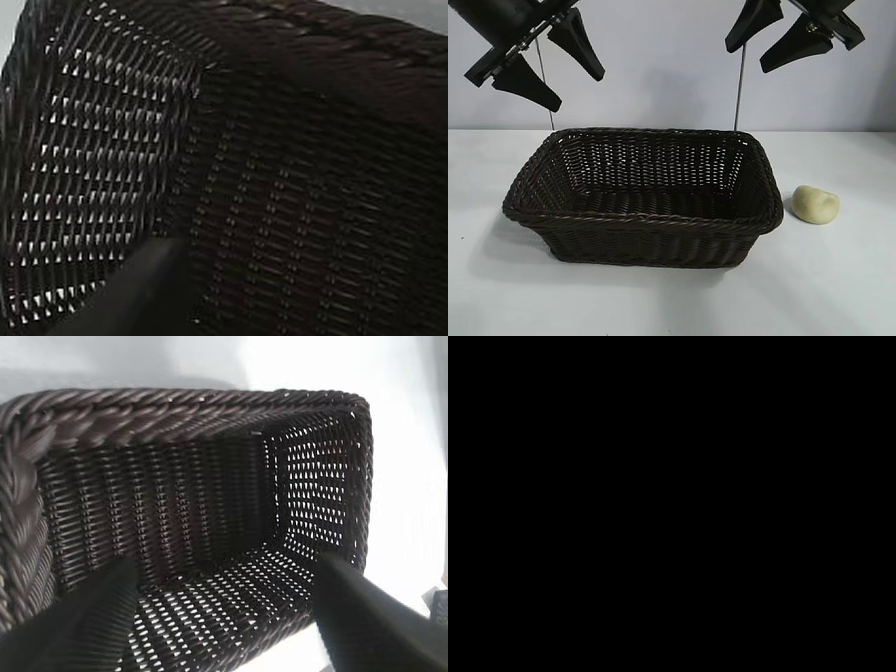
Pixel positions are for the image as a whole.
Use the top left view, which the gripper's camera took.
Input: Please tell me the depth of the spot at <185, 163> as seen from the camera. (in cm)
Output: Approx. 41.7 cm
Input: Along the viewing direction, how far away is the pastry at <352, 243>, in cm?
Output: Approx. 35.8 cm
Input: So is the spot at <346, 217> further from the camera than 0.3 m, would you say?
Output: Yes
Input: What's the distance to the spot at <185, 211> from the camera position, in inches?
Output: Approx. 16.3 in
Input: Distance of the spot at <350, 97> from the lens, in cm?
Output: Approx. 35.3 cm
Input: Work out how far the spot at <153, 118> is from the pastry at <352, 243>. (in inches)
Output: Approx. 4.7 in
